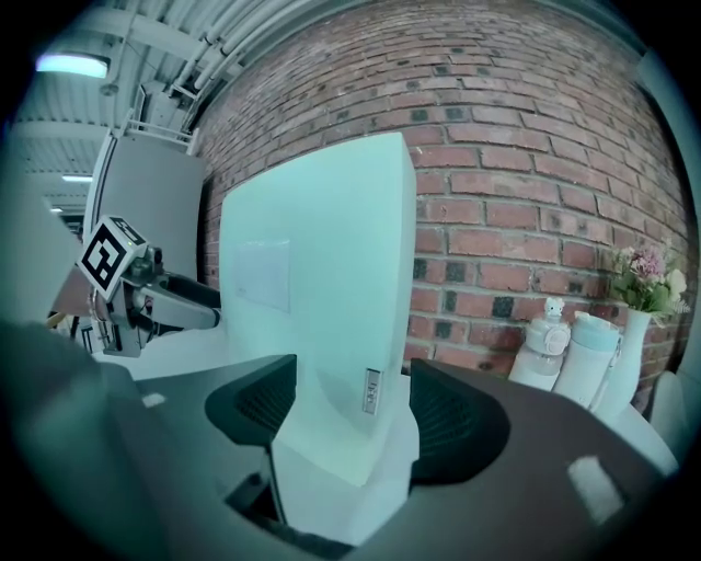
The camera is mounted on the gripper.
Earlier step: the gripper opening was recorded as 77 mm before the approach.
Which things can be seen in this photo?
Pale upright box, brick wall, bottles, flowers in a vase, robot arm with a marker cube, gripper jaws
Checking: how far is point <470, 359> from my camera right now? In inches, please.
10.7 inches.
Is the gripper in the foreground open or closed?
The gripper is open.
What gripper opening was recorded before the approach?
The recorded gripper opening was 77 mm.
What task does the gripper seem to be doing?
Reaching to grasp the pale upright box
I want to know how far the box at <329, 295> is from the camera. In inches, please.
3.7 inches.
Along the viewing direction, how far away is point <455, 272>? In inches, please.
11.0 inches.
